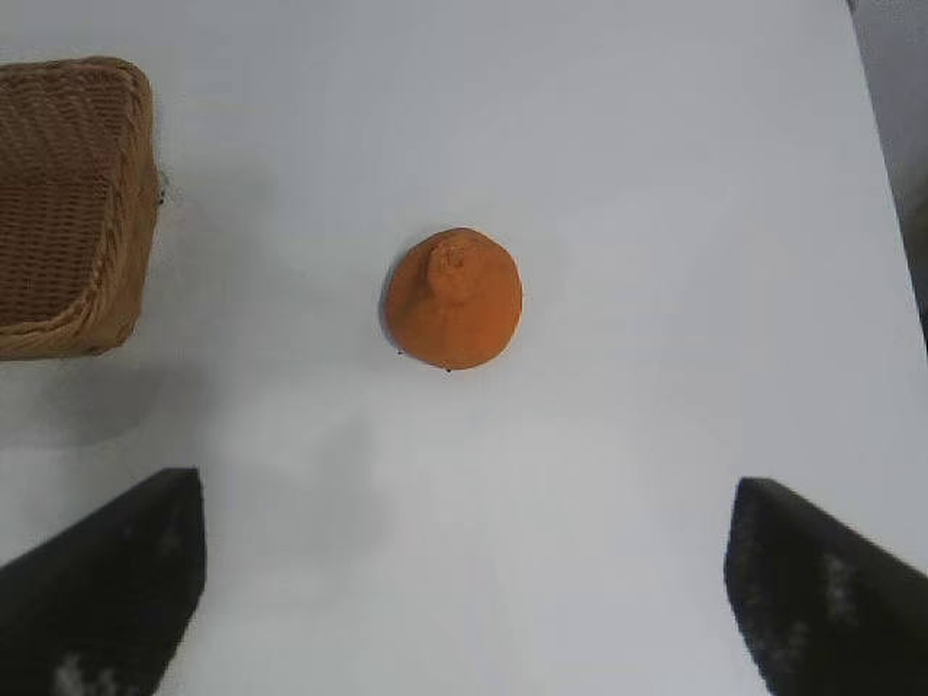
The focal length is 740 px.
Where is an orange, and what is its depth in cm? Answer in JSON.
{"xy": [454, 297], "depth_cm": 37.1}
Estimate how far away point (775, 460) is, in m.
0.384
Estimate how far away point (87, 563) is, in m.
0.088
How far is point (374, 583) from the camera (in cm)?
38.3
